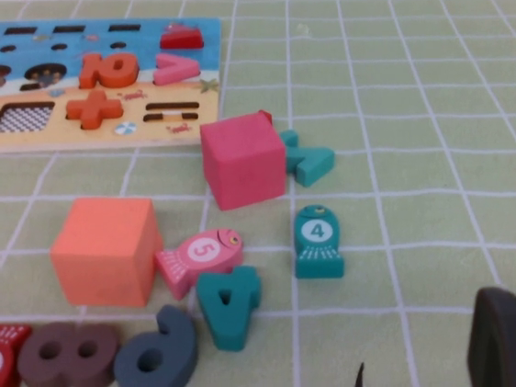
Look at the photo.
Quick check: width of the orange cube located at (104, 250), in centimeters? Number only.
4.6
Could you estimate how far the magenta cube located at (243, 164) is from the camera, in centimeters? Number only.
28.8
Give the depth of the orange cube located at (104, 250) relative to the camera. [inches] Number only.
9.2
